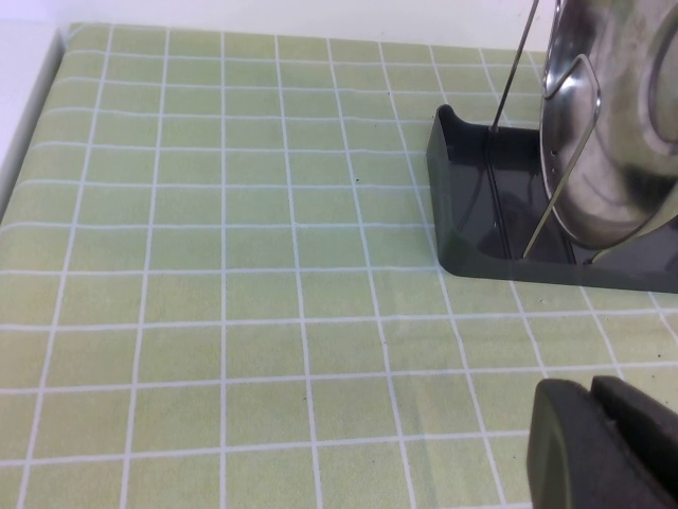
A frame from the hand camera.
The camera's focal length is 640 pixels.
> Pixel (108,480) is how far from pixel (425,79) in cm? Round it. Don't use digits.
Forty-three centimetres
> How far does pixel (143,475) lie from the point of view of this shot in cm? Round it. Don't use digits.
Thirty-three centimetres
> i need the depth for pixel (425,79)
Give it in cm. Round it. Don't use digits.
Fifty-nine centimetres
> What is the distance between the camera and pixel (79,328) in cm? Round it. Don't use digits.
Thirty-eight centimetres
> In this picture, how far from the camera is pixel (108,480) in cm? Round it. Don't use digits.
Thirty-three centimetres
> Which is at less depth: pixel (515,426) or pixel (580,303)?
Pixel (515,426)
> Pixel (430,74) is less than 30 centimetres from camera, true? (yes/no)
No
